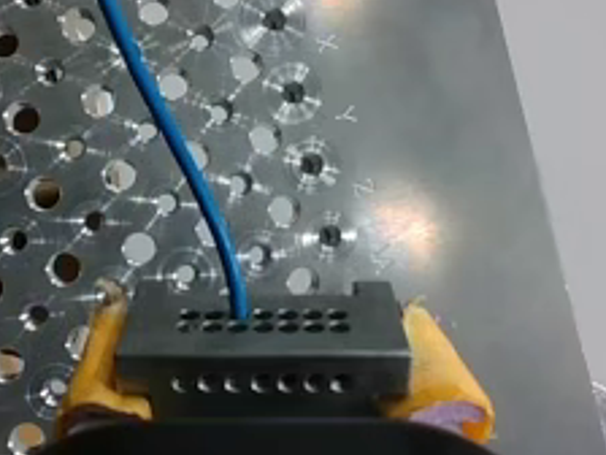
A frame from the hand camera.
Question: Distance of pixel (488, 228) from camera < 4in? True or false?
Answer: False

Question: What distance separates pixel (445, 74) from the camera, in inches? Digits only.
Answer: 8.9

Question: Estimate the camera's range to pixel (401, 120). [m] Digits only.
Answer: 0.225

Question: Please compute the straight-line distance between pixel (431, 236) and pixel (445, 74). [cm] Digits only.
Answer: 4.5

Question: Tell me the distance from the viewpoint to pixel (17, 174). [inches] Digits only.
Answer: 8.0

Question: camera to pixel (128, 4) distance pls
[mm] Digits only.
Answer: 210

